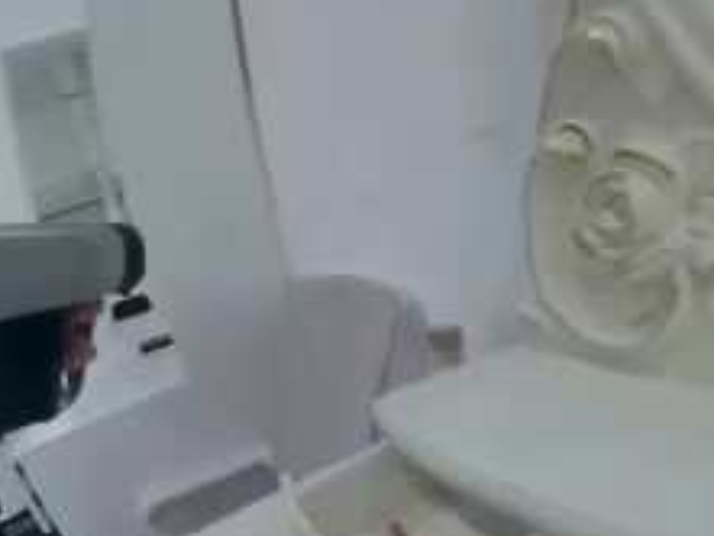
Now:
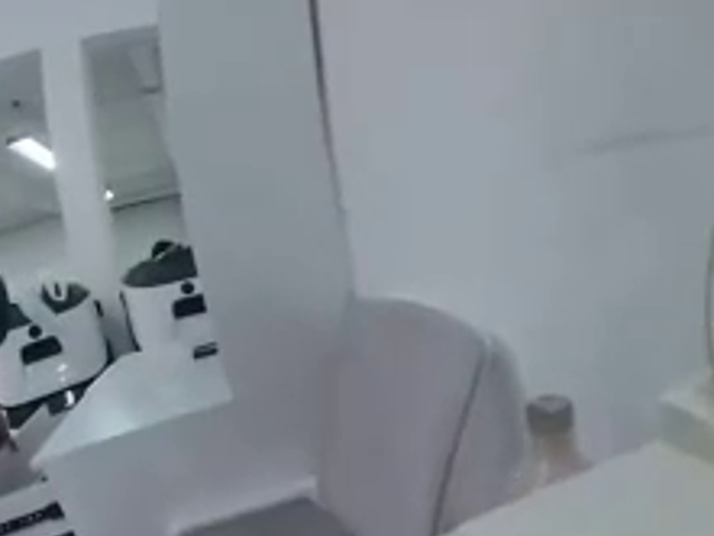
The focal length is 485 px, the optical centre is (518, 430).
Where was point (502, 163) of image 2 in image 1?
[401, 154]
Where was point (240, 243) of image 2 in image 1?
[182, 237]
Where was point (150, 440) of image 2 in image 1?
[114, 425]
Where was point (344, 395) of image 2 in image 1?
[288, 364]
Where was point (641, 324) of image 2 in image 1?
[505, 266]
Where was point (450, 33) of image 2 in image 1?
[355, 51]
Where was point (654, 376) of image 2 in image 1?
[517, 302]
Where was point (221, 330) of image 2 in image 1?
[170, 322]
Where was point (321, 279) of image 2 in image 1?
[258, 264]
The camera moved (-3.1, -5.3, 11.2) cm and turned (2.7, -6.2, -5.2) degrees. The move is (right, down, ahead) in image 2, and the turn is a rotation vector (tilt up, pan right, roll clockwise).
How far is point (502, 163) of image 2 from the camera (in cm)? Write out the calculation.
In image 1: (401, 154)
Lens distortion: too large to triangulate
Estimated depth ≈ 36.1 cm
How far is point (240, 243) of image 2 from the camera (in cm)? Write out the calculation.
In image 1: (182, 237)
Lens distortion: too large to triangulate
Estimated depth ≈ 70.3 cm
